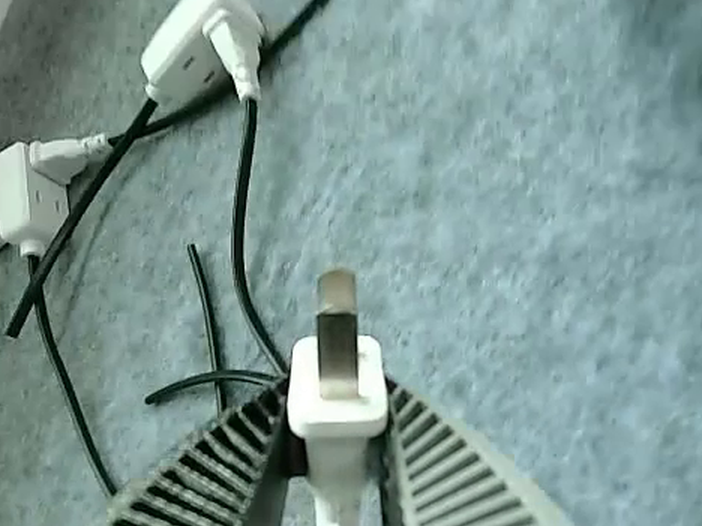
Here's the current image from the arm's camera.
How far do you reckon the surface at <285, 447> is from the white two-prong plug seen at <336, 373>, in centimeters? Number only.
1.9
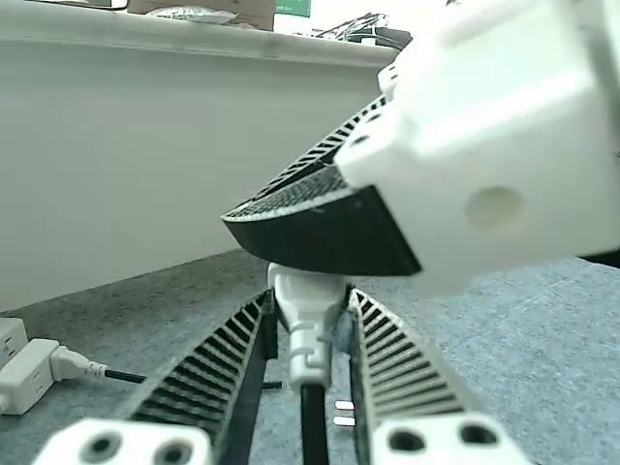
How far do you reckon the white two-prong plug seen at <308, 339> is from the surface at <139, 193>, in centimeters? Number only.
40.6
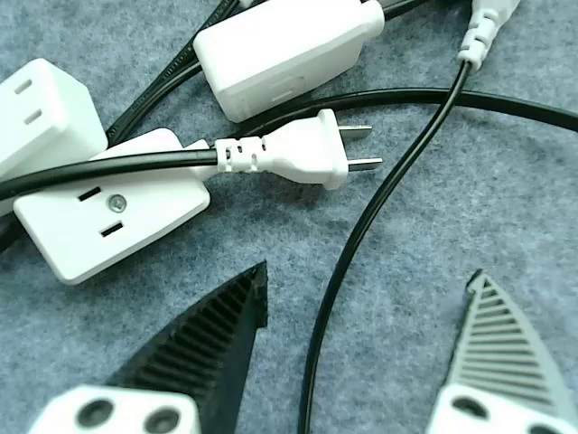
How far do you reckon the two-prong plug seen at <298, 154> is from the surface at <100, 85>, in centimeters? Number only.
6.8
